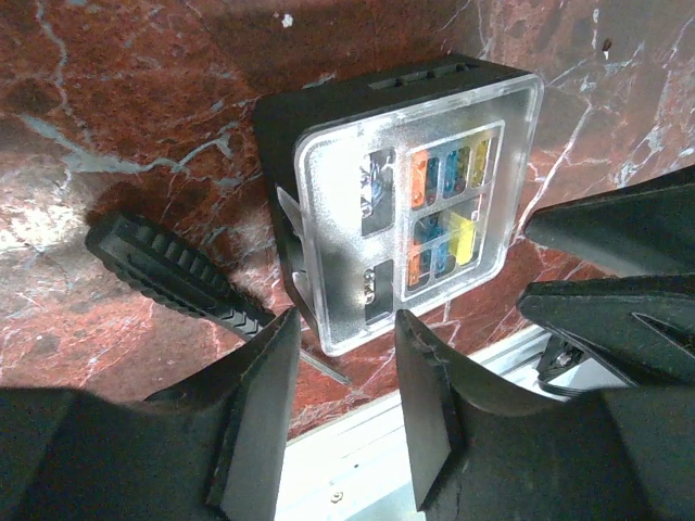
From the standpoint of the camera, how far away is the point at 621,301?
0.426 ft

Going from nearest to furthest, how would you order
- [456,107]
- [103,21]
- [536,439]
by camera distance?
[536,439] → [103,21] → [456,107]

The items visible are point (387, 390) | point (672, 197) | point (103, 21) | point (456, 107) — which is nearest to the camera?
point (103, 21)

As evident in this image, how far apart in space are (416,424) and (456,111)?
0.09 meters

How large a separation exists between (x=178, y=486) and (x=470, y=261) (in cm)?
13.7

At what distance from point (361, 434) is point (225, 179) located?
0.20 metres

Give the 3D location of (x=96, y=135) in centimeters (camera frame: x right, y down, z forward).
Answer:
(-6.7, -3.4, 11.1)

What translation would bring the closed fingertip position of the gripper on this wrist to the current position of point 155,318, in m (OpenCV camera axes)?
(-0.063, 0.002, 0.001)

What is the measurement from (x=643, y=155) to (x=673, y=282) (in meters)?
0.19

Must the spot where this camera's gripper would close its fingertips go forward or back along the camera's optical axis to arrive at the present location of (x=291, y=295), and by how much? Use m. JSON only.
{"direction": "forward", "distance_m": 0.020}

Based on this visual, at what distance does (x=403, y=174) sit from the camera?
126 millimetres

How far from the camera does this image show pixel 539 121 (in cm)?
20.0

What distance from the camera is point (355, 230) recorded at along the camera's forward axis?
5.00 inches

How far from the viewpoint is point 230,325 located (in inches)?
6.02

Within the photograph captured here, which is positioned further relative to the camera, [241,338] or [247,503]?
[241,338]

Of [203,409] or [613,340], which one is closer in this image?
[203,409]

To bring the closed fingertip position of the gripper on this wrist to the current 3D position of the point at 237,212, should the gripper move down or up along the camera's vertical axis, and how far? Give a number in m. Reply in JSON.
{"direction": "up", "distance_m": 0.035}

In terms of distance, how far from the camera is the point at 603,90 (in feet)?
0.70

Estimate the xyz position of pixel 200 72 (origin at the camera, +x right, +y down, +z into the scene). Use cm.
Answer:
(-4.1, -5.2, 11.6)

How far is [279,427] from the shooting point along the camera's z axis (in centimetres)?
11.4

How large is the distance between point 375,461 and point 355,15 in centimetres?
27.5

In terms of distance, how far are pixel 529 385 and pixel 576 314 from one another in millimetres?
272

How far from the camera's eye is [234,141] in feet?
0.43

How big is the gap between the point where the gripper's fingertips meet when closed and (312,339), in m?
0.05

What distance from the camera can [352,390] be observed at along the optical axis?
241mm

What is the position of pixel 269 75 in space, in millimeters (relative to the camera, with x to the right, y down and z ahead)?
(-24, -56, 126)

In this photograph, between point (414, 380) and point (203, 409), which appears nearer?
point (203, 409)
